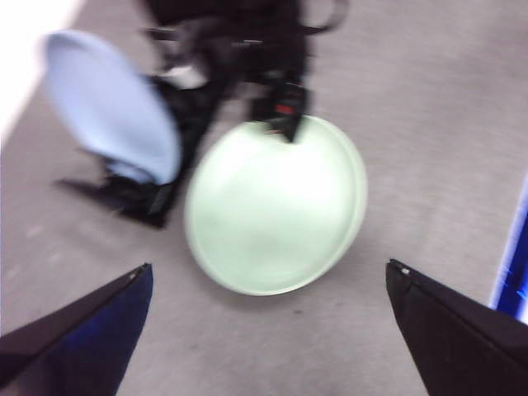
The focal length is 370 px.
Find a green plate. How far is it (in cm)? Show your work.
Pixel: (275, 206)
Edges: (268, 133), (285, 291)
Size in the image = √((285 − 268)² + (291 − 133)²) = 159 px
True size ≈ 18.0 cm
Depth = focal length × true size / size in the image = 370 × 18.0 / 159 = 41.9 cm
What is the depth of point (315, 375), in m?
0.352
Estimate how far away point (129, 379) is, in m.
0.430
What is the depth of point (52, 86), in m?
0.449
